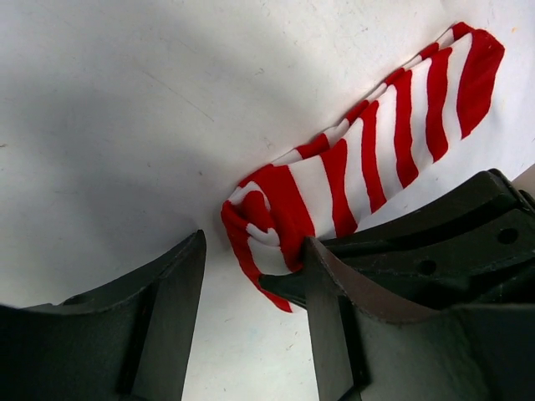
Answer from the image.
Depth-wise, along the approach, the red-and-white striped sock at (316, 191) lies in front of the fingers by 0.030 meters.
In this image, the red-and-white striped sock sits on the gripper's right.
